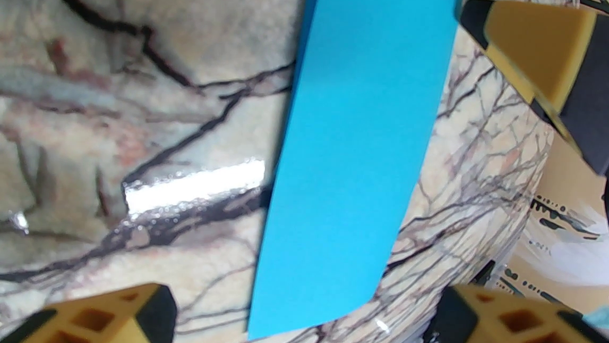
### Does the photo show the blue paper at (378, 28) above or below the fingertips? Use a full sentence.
In the photo, the blue paper at (378, 28) is above the fingertips.

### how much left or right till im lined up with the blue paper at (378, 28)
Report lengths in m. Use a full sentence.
Measured left/right from the fingertips, the blue paper at (378, 28) sits 0.038 meters right.

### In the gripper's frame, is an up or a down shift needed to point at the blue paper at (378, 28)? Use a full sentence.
For pointing at the blue paper at (378, 28), the required vertical shift in the gripper's frame is up.

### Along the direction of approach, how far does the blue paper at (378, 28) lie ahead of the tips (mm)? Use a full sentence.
Moving straight along its axis, the tool tip reaches the level of the blue paper at (378, 28) after 82 millimeters.

